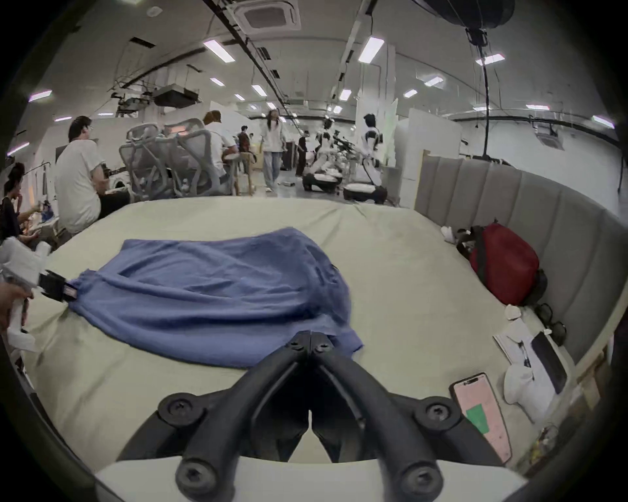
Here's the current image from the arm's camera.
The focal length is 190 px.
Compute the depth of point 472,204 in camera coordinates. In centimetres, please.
53.5 cm
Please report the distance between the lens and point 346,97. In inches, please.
206.3 in
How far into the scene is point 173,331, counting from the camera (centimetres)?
20.1 cm
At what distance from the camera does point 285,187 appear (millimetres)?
3982 mm
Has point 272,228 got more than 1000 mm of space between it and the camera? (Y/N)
N
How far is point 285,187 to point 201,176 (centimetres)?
290.7 cm
